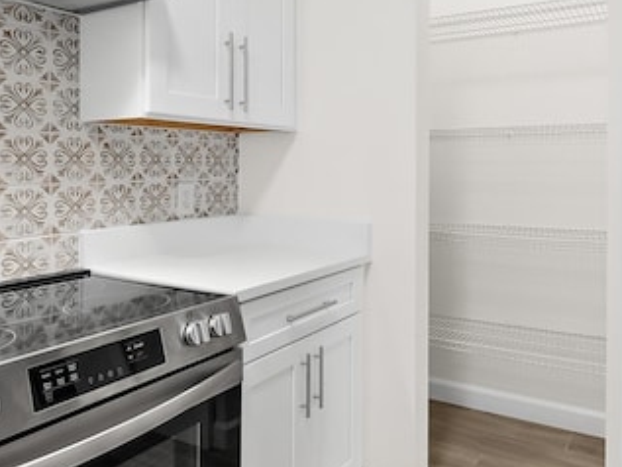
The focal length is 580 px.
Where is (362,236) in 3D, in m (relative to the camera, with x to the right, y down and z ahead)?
(0.20, 0.00, 2.22)

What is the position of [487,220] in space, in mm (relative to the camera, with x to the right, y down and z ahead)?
(926, -71, 2928)

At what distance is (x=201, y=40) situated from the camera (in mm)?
1878

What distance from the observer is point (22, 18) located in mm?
1775

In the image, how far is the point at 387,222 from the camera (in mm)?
2168

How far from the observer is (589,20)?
2456 millimetres

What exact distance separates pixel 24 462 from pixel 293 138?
5.02 ft

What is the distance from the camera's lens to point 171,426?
4.81 feet

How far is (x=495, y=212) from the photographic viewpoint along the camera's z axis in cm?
290

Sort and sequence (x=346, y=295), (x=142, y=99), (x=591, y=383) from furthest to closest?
(x=591, y=383), (x=346, y=295), (x=142, y=99)

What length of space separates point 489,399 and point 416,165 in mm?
1556

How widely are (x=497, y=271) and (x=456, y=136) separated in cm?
74

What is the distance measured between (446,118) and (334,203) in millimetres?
1083

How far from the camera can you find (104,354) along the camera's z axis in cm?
131

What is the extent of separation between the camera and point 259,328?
1749 mm

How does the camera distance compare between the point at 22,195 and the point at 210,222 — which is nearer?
the point at 22,195

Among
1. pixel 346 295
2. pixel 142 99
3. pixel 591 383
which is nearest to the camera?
pixel 142 99

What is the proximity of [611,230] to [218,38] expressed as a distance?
1.43 m

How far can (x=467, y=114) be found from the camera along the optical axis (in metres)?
2.93

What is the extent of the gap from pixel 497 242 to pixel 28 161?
2129 mm

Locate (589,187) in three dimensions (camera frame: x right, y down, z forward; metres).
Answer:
(1.32, -0.22, 2.58)

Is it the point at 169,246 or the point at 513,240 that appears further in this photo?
the point at 513,240
